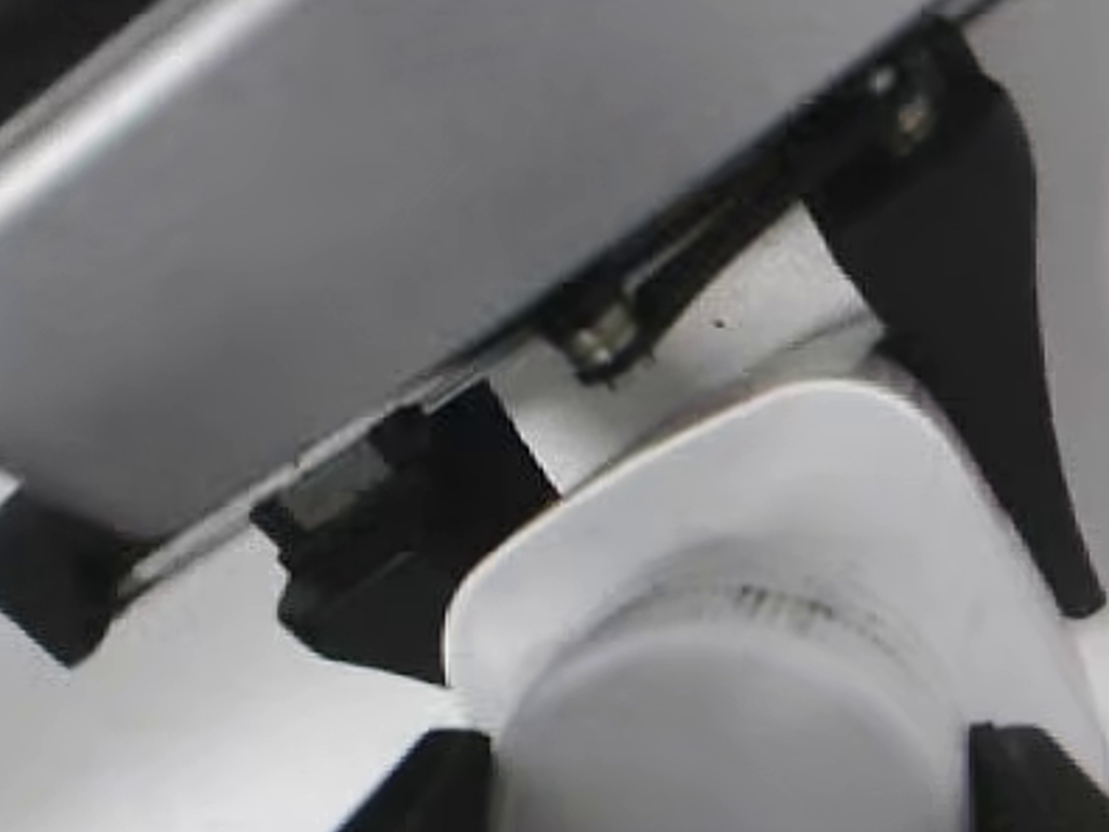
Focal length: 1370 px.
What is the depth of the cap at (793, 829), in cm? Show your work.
Actual span: about 3.4 cm
Edge pixels: (497, 829), (964, 829)
Span in the image = 964 - 497 = 467 px
Depth = focal length * actual span / span in the image = 1370 * 3.4 / 467 = 10.0 cm
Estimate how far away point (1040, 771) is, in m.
0.11
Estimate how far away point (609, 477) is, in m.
0.13
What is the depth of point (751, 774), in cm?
9.5
